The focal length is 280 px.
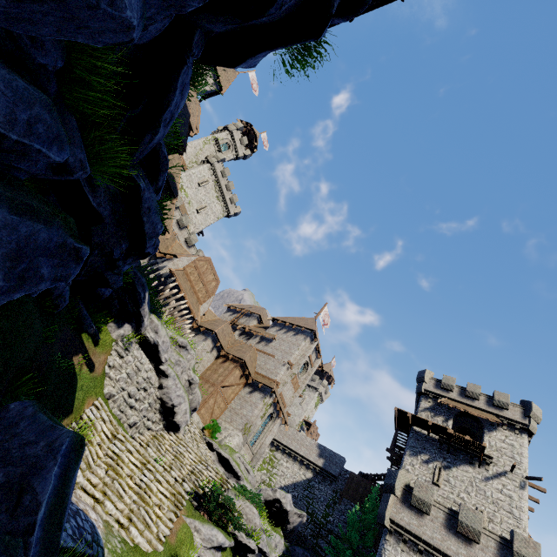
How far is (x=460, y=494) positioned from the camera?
25.5 meters

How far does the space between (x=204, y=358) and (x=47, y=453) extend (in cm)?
2510

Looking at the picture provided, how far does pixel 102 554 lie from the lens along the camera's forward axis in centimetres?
697

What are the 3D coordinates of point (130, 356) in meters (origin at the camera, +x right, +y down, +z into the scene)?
(-7.20, 3.80, 13.60)

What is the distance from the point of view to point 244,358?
2925cm

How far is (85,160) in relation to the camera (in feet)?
14.7

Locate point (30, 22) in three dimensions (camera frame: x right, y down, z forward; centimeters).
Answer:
(-228, -236, 257)

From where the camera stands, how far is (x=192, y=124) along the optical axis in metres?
23.7

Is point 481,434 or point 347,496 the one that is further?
point 347,496

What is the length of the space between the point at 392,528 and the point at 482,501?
35.5 ft

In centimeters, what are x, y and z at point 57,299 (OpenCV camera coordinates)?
(-605, 58, 763)

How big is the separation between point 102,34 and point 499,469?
127ft

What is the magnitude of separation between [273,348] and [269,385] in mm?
5485

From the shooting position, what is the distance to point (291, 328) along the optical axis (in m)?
36.3

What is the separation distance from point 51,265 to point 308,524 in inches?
1607

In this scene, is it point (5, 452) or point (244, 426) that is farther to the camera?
point (244, 426)

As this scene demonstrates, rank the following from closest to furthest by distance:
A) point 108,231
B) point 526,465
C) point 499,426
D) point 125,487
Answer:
1. point 108,231
2. point 125,487
3. point 526,465
4. point 499,426

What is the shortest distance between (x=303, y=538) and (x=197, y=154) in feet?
190

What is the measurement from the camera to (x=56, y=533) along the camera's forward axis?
14.1ft

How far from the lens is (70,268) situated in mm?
4676

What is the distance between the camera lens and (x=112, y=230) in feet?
23.3

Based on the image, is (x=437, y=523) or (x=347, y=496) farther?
(x=347, y=496)

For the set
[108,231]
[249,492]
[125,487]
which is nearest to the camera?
[108,231]
